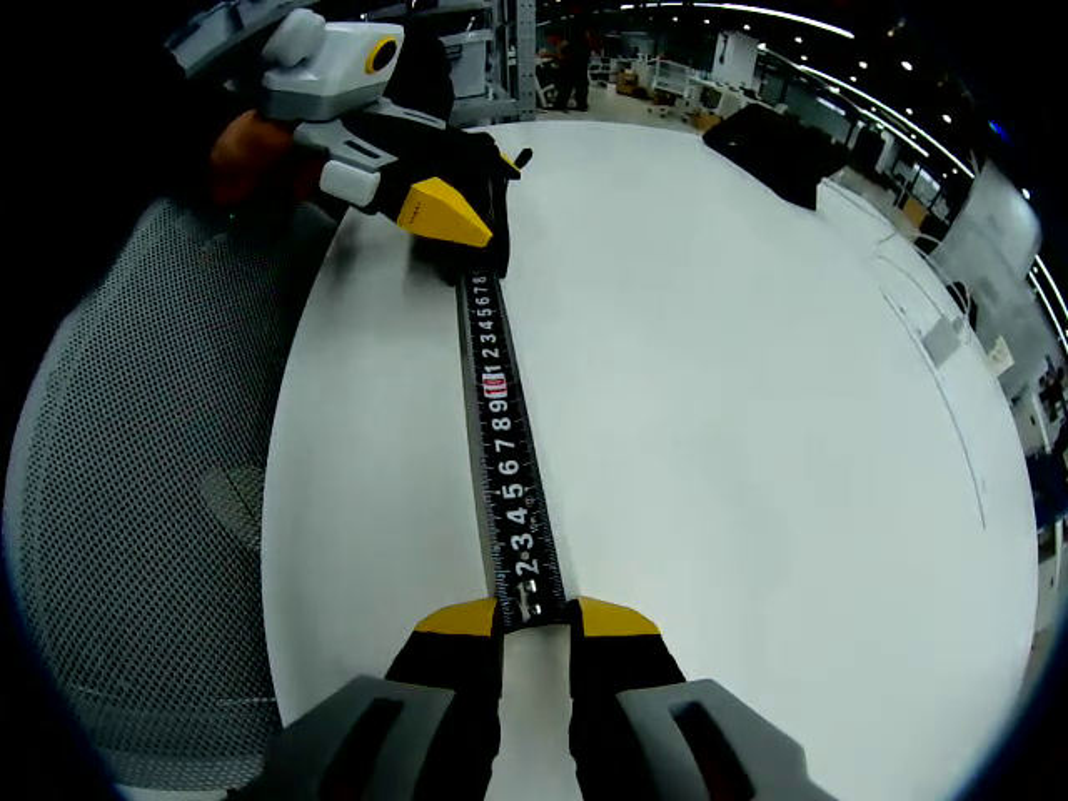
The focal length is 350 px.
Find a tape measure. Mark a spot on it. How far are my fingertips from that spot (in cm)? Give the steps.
Where the fingertips would meet: pixel (546, 584), depth: about 12.5 cm
Tape measure: pixel (509, 496), depth: about 12.6 cm
Forward = object depth - fingertip depth = 12.6 - 12.5 = 0.1 cm
Right of the fingertips: about -1.3 cm
Down from the fingertips: about -3.5 cm
Straight-line distance = sqrt(forward^2 + right^2 + down^2) = sqrt(0.1^2 + (-1.3)^2 + (-3.5)^2) = 3.7 cm
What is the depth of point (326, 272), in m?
0.22
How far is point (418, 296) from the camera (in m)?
0.20
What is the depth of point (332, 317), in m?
0.19
